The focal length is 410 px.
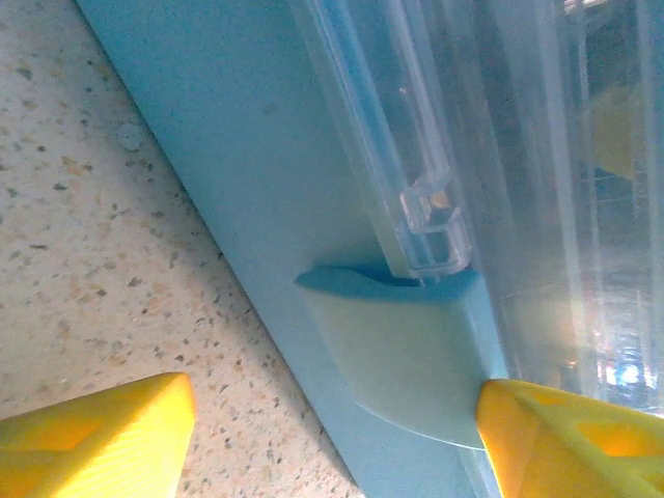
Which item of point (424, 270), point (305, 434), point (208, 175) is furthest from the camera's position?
point (305, 434)

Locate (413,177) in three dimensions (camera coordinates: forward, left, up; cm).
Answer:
(8.7, -1.8, 1.5)

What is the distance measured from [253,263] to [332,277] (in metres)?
0.033

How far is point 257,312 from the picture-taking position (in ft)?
0.471

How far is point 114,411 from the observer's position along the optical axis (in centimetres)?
7.2

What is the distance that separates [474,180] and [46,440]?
0.094 m

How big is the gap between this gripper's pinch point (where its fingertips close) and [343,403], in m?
0.061

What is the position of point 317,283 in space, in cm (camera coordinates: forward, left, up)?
(10.9, 0.4, -0.9)

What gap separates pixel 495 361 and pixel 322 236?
52 mm

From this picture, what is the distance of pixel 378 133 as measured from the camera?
8.3 cm

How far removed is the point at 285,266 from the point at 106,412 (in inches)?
2.37

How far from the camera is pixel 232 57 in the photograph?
0.086m

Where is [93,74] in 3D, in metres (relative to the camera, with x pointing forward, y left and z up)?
(0.105, 0.063, 0.046)

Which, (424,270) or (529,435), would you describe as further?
(424,270)

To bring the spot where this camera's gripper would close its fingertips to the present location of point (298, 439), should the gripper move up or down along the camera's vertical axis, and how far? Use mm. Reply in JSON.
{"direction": "down", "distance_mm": 41}

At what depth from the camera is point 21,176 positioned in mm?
90

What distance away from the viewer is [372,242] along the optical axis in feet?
0.317

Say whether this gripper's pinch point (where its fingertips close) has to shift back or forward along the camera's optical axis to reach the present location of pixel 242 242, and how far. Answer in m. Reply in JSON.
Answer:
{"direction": "forward", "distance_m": 0.031}

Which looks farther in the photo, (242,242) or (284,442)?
(284,442)

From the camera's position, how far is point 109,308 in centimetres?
10.4

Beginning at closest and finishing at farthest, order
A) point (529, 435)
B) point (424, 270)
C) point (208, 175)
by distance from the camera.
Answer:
point (529, 435) < point (424, 270) < point (208, 175)

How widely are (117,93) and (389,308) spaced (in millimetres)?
93

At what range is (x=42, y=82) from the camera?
95 millimetres

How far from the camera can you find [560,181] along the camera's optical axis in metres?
0.087

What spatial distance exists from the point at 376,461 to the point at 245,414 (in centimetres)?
6.1

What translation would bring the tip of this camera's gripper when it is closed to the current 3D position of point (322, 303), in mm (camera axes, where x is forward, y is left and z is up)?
(15, 4, 20)

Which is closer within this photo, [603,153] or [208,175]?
[603,153]
